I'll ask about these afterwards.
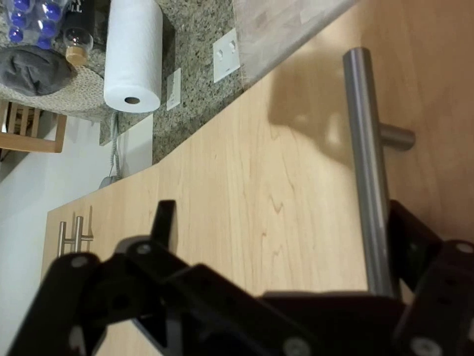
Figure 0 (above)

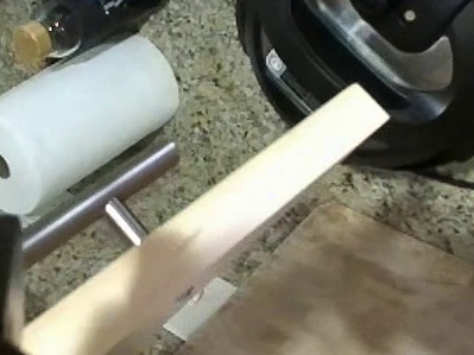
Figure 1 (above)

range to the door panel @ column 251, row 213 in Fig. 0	13.9 inches
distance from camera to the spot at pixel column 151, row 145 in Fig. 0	46.5 inches
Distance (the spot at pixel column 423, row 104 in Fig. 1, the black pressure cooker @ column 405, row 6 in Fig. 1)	3.2 inches
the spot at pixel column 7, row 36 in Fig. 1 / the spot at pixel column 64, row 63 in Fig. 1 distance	4.4 inches
